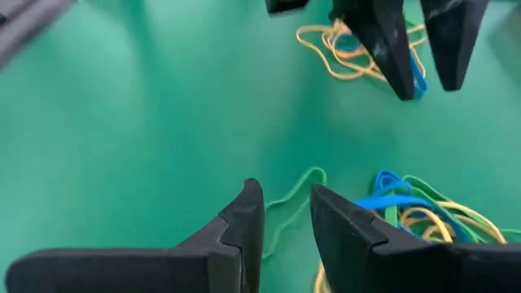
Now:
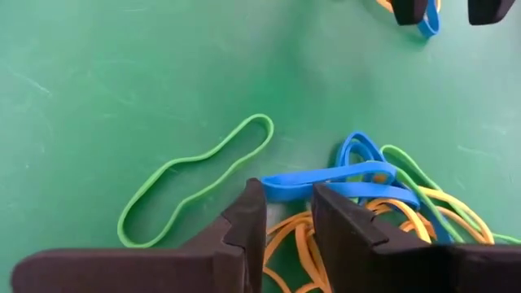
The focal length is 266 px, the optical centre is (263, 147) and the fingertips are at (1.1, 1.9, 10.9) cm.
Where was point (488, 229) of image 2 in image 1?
[498, 230]
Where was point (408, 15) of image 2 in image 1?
[402, 93]
